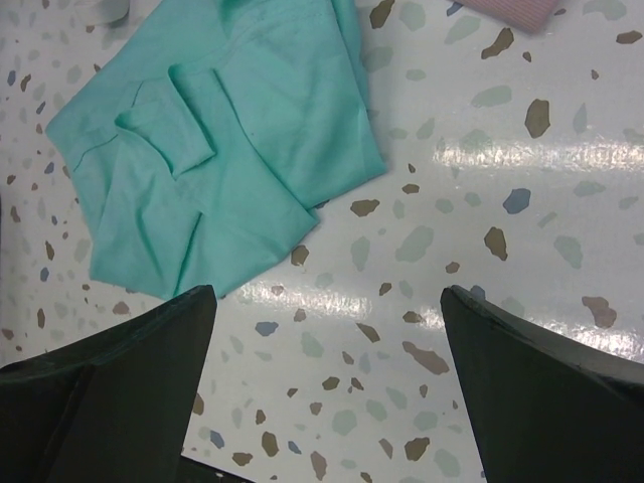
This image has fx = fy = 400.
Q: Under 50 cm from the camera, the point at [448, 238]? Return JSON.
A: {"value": true}
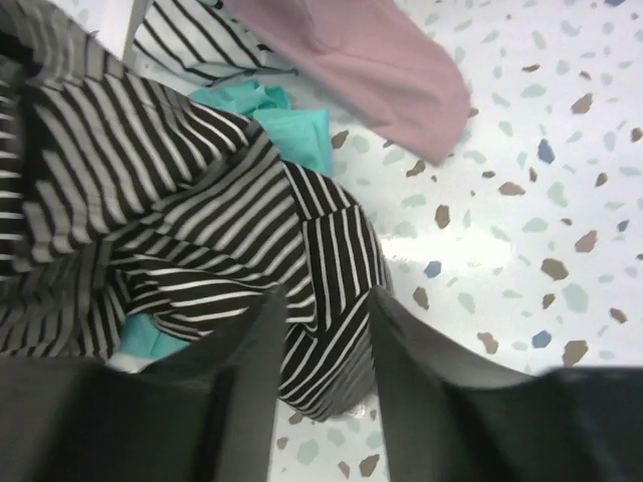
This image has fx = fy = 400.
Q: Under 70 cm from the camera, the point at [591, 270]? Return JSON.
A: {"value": true}
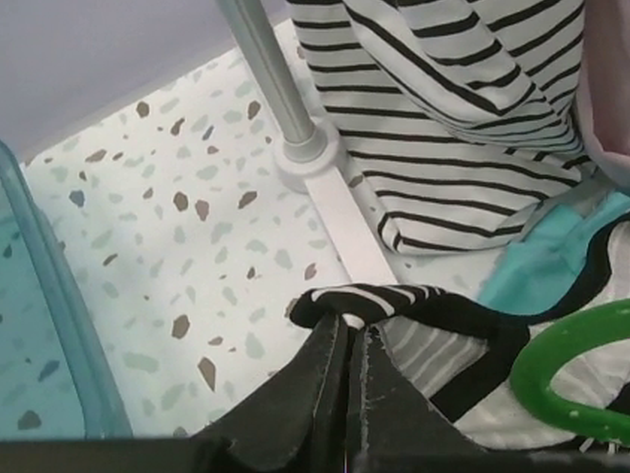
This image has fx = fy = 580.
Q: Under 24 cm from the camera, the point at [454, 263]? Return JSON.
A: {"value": false}
